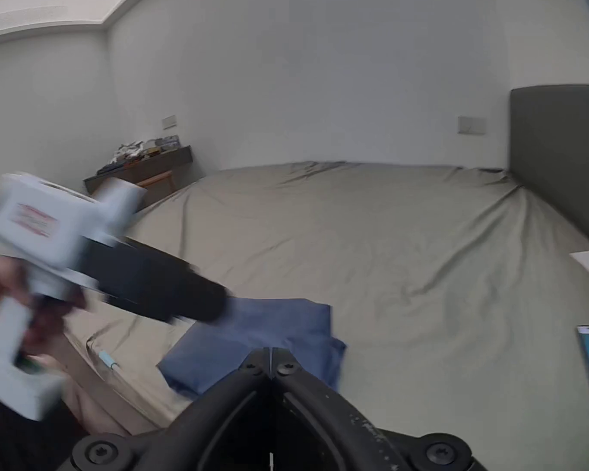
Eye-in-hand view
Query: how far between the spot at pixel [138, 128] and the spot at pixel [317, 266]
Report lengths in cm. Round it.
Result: Roughly 234 cm in a straight line.
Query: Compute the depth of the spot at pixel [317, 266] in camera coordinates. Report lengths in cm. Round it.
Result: I'd say 51 cm.
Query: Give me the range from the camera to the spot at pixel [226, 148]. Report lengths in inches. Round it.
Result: That's 67 in.
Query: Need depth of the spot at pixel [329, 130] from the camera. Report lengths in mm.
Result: That's 1407 mm.
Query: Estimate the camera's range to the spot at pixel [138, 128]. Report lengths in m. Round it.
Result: The depth is 1.89 m.
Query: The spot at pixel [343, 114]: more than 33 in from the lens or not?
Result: Yes
